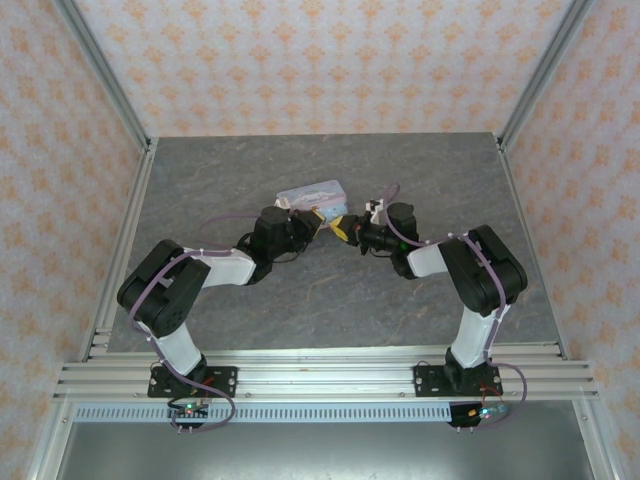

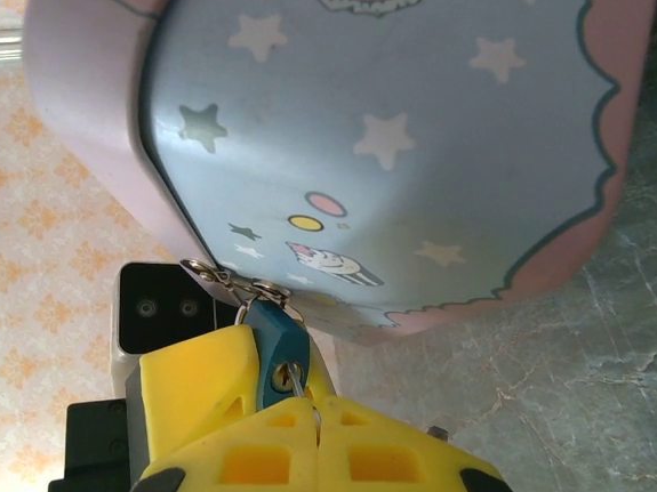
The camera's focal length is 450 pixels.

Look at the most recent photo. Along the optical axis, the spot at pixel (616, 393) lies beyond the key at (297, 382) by 1.5 inches.
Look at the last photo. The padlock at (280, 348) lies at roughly 4.2 inches from the camera.
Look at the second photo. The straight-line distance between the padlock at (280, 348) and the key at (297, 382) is 0.4 inches.
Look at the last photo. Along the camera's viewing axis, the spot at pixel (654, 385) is 5.2 inches out.
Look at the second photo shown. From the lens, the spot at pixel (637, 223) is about 5.1 inches away.
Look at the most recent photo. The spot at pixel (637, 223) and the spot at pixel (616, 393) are 2.3 inches apart.
